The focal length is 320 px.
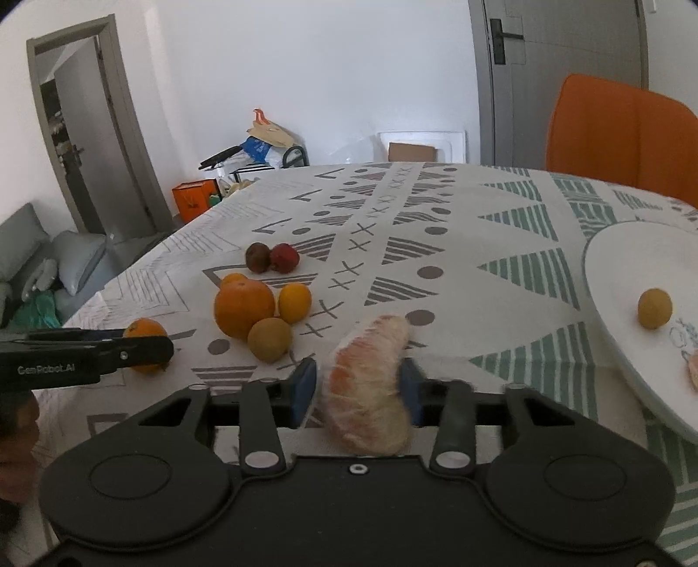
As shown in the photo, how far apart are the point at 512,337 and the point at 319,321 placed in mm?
121

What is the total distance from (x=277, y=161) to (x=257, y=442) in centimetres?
179.1

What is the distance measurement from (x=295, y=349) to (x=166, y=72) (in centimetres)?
264.1

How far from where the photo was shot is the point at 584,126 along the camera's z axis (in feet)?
1.485

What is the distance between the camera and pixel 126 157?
203.8cm

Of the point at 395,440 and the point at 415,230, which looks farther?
the point at 415,230

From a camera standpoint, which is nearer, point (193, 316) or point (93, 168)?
point (193, 316)

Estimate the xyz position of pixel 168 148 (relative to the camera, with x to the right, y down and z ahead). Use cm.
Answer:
(-153.0, -112.9, 211.9)

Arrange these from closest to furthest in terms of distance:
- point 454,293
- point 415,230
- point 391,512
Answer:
point 391,512 → point 454,293 → point 415,230

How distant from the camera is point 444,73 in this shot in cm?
125.9

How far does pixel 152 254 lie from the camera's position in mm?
356

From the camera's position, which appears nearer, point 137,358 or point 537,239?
point 137,358

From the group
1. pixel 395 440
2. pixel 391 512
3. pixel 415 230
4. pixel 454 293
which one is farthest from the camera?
pixel 415 230

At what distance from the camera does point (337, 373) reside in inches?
4.77

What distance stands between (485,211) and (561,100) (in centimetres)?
42.7

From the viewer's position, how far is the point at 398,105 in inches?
57.26

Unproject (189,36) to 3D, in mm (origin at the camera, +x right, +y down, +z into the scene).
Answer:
(-1153, -1718, 1484)

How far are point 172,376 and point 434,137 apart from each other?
160.0 centimetres

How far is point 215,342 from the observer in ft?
0.687

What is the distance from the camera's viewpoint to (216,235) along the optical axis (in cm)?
35.4

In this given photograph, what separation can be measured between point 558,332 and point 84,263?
1637 millimetres

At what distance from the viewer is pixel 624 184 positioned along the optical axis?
1.548 feet

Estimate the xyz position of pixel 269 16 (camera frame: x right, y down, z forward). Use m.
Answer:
(-0.505, -1.535, 1.307)
